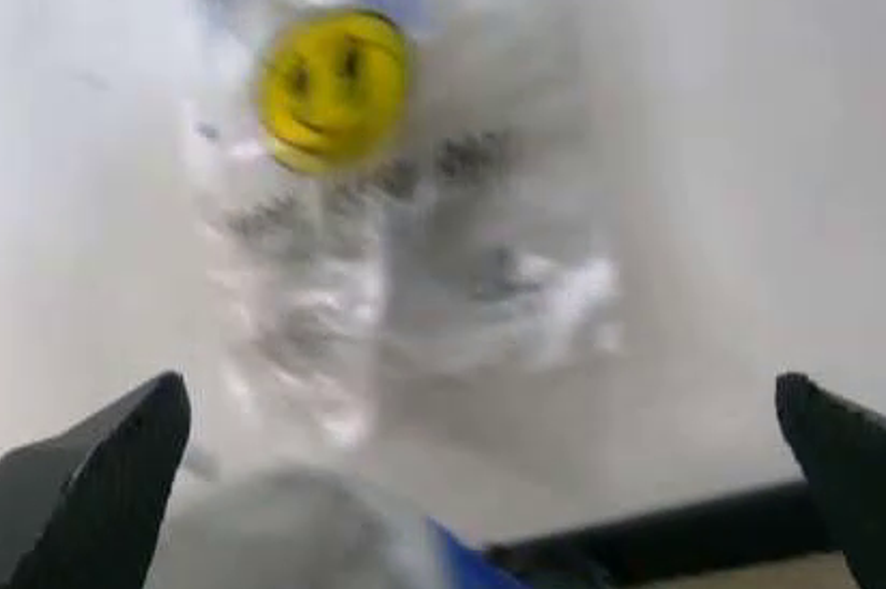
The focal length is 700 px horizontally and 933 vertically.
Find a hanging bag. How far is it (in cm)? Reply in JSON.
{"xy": [349, 142], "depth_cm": 45.1}
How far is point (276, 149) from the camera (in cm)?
46.8
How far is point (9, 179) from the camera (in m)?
0.63
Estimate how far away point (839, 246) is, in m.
0.44
